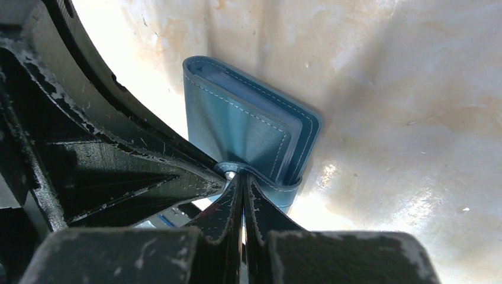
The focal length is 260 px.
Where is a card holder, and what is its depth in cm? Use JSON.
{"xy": [253, 128], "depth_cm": 12.2}
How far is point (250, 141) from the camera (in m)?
0.128
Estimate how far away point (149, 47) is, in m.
0.174
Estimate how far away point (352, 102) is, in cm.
10.5
